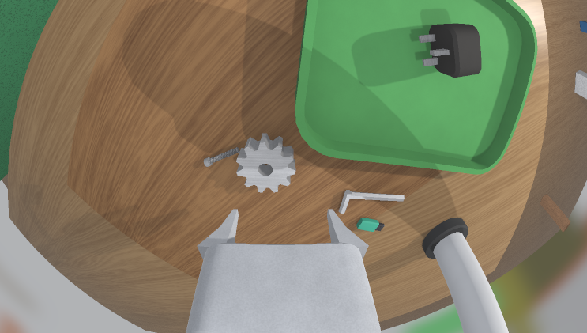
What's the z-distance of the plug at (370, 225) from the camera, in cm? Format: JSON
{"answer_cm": 27.7}
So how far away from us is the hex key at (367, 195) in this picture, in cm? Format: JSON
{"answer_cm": 25.2}
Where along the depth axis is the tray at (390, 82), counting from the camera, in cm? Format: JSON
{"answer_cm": 18.3}
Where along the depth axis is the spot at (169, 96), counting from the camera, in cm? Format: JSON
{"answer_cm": 19.0}
